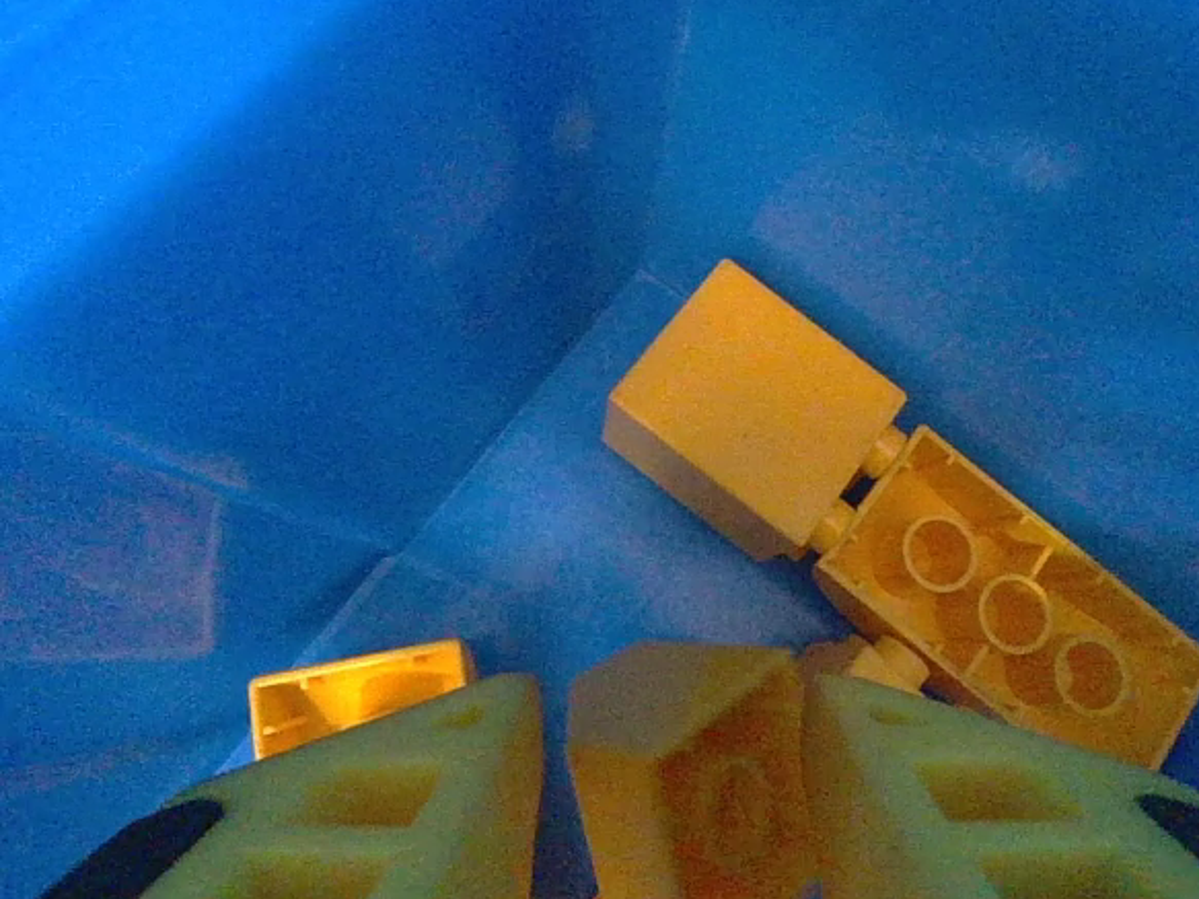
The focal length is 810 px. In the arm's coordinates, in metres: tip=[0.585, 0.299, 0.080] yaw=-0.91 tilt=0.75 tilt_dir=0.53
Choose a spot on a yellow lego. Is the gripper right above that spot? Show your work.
Yellow lego: at (303, 704)
Going straight down, the gripper lands at: (673, 714)
Error right in the picture ≈ -0.053 m
Error up in the picture ≈ -0.001 m
Picture right, in the arm's axes = (cos(yaw), sin(yaw)) = (cos(-0.91), sin(-0.91)) = (0.614, -0.790)
Picture up, in the arm's axes = (-sin(yaw), cos(yaw)) = (0.790, 0.614)
Move = error right · picture right + error up · picture up = -0.053 · (0.614, -0.790) + (-0.001) · (0.790, 0.614) = (-0.033, 0.041) m
New position = tip + move = (0.585, 0.299) + (-0.033, 0.041) = (0.552, 0.340) m
Length of the move = √((-0.033)² + 0.041²) = 0.053 m
Lined up (within 0.02 m)? 0.053 ≥ 0.02, so no
